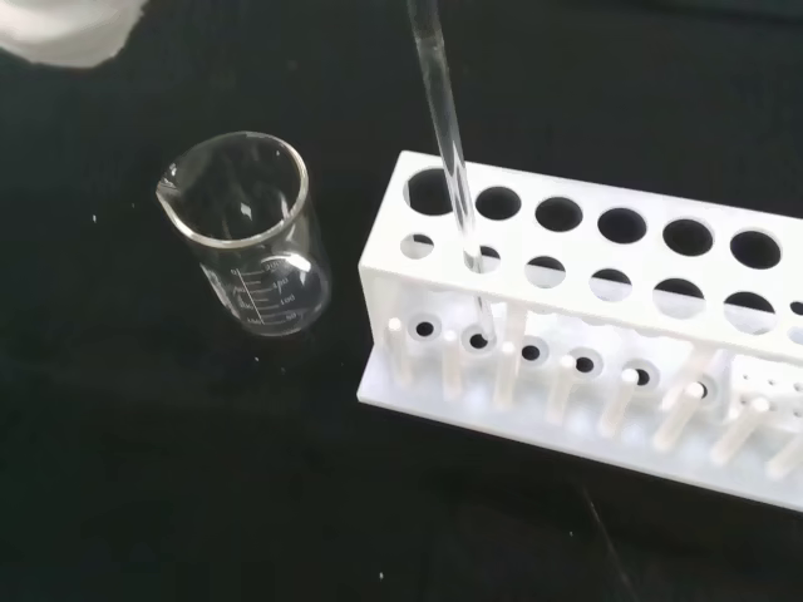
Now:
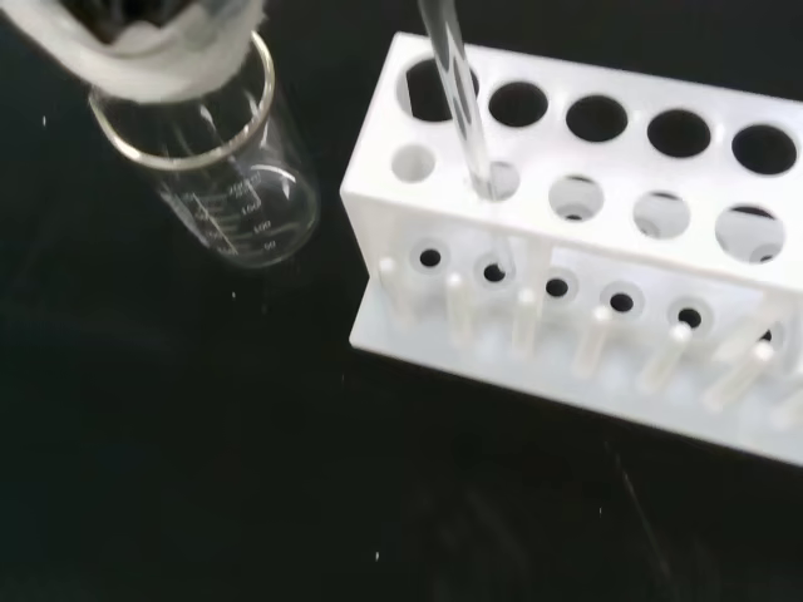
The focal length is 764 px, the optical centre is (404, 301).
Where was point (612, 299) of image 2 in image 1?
[577, 361]
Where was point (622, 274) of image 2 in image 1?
[584, 341]
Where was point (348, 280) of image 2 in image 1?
[354, 348]
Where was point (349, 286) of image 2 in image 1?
[356, 353]
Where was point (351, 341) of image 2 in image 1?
[358, 396]
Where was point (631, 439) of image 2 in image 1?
[596, 476]
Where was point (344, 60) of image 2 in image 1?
[350, 169]
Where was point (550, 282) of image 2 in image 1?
[525, 348]
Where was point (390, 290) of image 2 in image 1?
[395, 349]
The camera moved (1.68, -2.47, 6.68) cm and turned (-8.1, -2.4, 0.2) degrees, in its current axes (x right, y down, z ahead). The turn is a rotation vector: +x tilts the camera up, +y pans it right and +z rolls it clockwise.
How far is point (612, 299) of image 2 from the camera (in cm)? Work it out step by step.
Match in image 1: (577, 361)
Lens distortion: small
With the camera's turn undone = (577, 361) rotated by (8.1, 2.4, -0.2) degrees = (611, 252)
Disparity in y = 252 − 299 = -47 px
Pixels from centre = 252 − 301 = -49 px
Depth = (focal length × move down − pixels from centre × move ahead) / disparity = (764 × (-2.47) − (-49) × 6.68) / (-47) = (-1887.08 − (-327.32)) / (-47) = -1559.76 / (-47) = 33.2 cm
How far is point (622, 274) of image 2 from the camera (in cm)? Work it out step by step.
Match in image 1: (584, 341)
Lens distortion: small
With the camera's turn undone = (584, 341) rotated by (8.1, 2.4, -0.2) degrees = (619, 232)
Disparity in y = 232 − 274 = -42 px
Pixels from centre = 232 − 301 = -69 px
Depth = (focal length × move down − pixels from centre × move ahead) / disparity = (764 × (-2.47) − (-69) × 6.68) / (-42) = (-1887.08 − (-460.92)) / (-42) = -1426.16 / (-42) = 34.0 cm
